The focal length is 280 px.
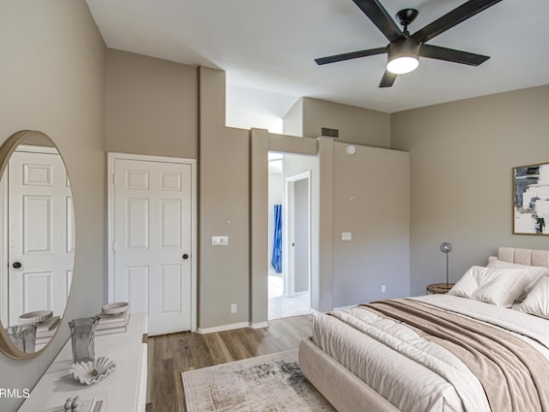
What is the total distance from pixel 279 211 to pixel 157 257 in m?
4.15

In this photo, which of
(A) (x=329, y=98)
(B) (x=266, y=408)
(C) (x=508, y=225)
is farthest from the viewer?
(A) (x=329, y=98)

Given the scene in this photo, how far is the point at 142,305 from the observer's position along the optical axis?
10.6 feet

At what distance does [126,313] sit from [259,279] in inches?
71.0

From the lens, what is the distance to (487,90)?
3696 millimetres

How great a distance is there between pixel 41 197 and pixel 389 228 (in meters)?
4.41

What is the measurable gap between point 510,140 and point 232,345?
4244mm

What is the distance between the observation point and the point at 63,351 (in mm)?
1677

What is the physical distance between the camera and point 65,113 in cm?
188

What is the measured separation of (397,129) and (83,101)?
4.51 m

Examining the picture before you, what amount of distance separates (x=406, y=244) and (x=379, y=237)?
552 millimetres

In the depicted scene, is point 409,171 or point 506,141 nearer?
point 506,141

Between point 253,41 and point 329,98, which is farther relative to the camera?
point 329,98

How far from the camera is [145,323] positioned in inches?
87.1

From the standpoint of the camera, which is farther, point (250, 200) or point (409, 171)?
point (409, 171)

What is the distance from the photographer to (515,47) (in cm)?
275

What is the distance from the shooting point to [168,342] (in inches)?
124

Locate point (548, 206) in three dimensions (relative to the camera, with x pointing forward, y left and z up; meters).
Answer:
(3.26, -3.16, 0.00)

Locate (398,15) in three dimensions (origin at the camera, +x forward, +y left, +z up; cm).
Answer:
(236, -104, 160)

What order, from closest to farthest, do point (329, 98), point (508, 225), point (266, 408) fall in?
point (266, 408) < point (508, 225) < point (329, 98)

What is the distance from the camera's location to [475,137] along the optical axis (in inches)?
154

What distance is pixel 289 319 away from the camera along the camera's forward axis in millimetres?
3939

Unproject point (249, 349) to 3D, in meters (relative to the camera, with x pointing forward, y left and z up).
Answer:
(3.02, 0.27, -1.55)
